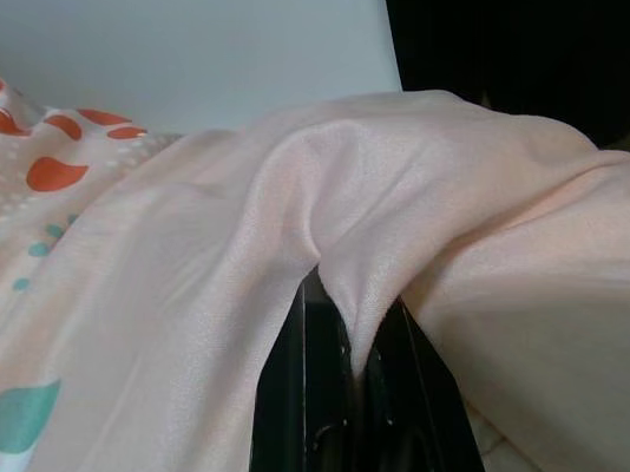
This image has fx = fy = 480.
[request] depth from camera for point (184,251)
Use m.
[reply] The distance from the camera to point (184,251) is 0.129 m.
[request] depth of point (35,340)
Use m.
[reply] From the viewpoint of this photo, point (35,340) is 0.127 m away.
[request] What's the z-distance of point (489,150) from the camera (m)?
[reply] The camera depth at point (489,150) is 0.103 m.
